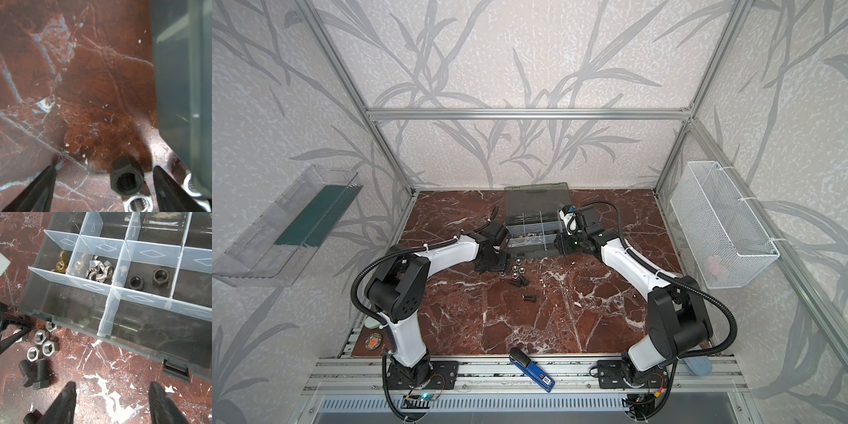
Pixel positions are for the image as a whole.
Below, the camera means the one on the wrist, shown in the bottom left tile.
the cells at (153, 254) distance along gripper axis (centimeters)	15.6
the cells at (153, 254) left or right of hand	right
